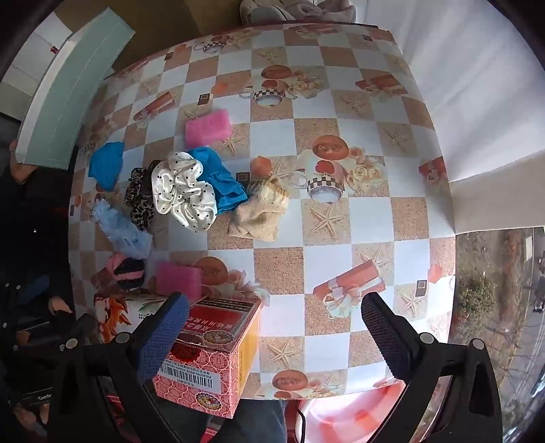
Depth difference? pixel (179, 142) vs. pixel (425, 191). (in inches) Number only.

1.5

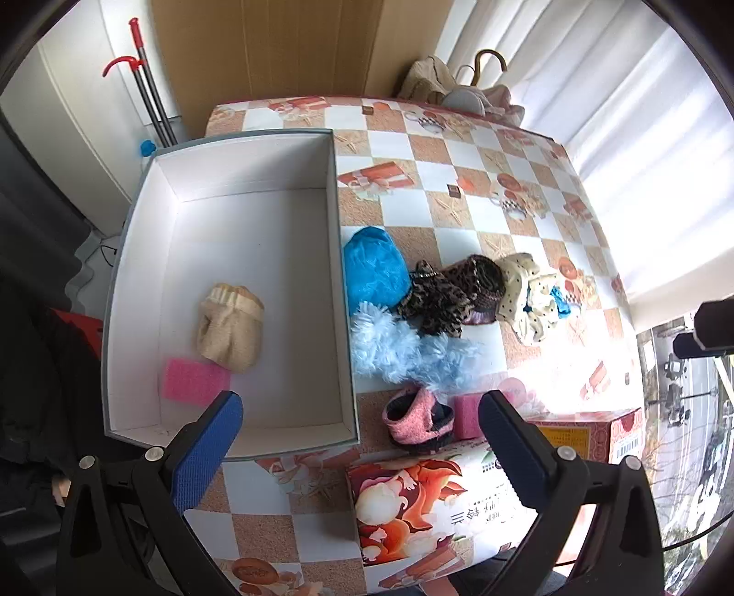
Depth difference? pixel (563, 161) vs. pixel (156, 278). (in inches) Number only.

8.4

